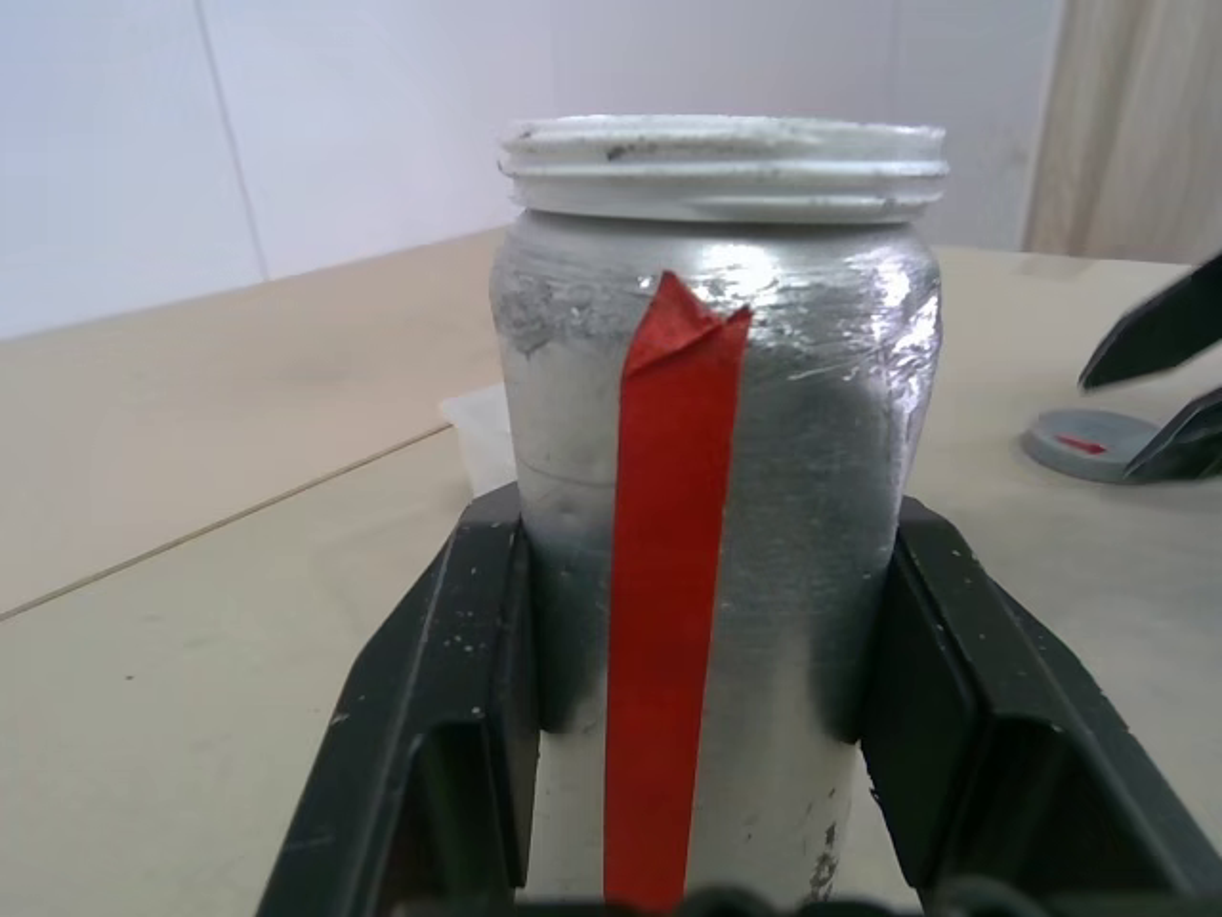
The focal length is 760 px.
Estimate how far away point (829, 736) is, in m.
0.078
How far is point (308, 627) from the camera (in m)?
0.219
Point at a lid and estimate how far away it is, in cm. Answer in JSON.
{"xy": [642, 167], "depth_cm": 6.0}
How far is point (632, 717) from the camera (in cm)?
7.1
